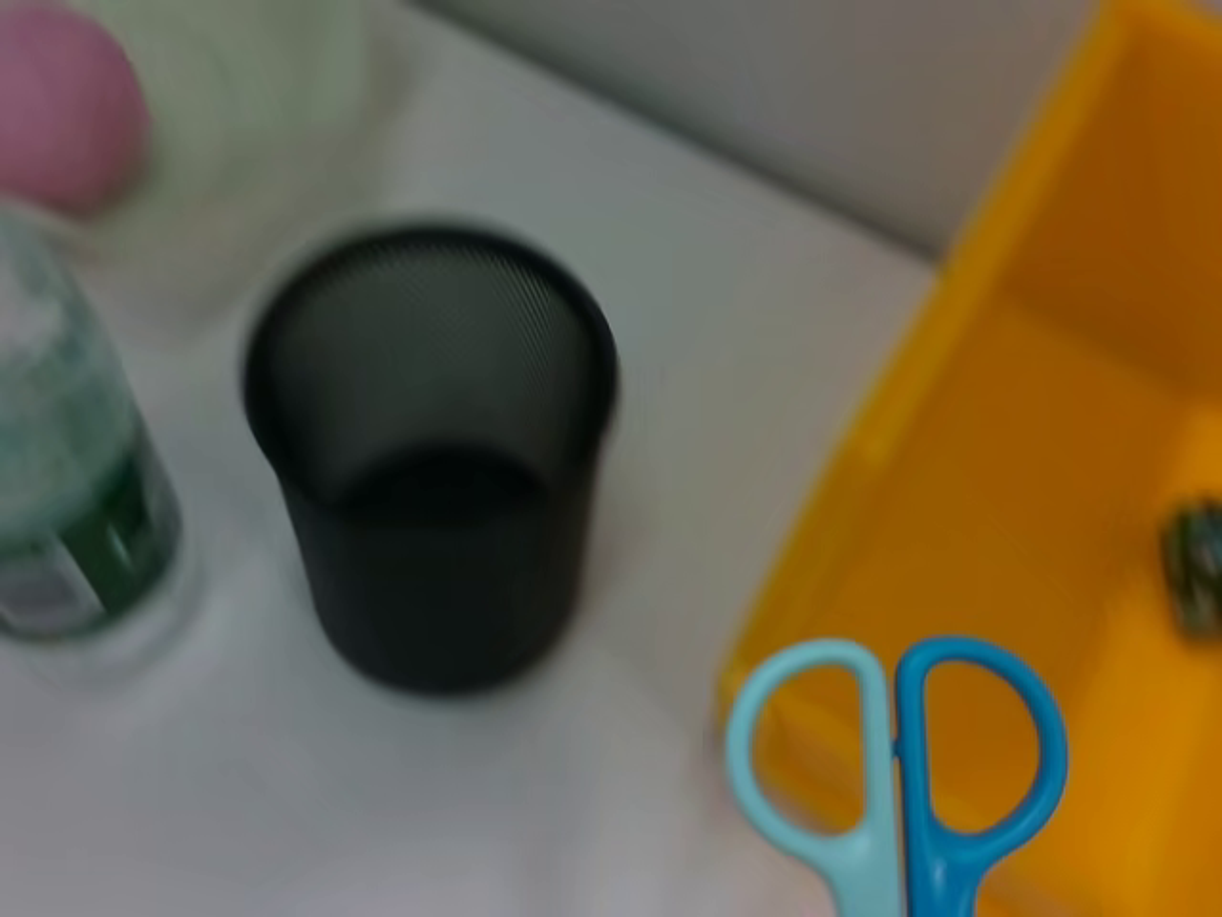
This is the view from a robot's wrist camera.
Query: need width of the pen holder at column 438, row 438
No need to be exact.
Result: 8 cm.
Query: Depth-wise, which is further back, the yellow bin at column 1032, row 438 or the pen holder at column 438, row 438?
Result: The yellow bin.
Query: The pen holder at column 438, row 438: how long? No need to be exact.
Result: 12 cm.
